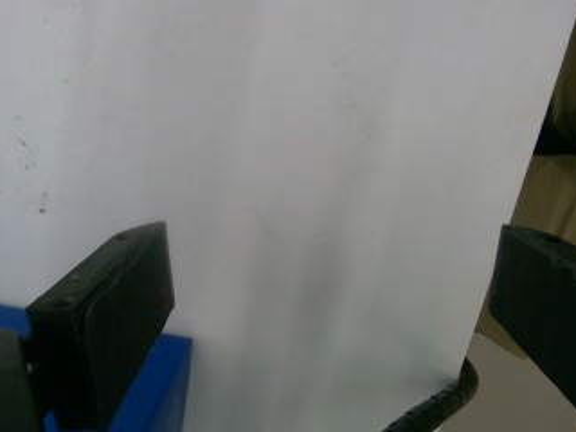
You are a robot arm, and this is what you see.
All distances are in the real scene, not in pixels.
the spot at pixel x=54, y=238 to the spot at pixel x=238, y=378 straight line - 11.5cm
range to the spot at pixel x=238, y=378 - 20.4cm
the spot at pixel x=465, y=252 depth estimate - 19.1cm
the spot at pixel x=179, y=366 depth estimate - 18.0cm
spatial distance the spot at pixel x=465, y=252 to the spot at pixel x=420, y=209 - 3.2cm
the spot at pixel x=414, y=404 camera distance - 20.6cm
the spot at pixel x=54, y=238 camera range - 19.0cm
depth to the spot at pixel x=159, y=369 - 17.3cm
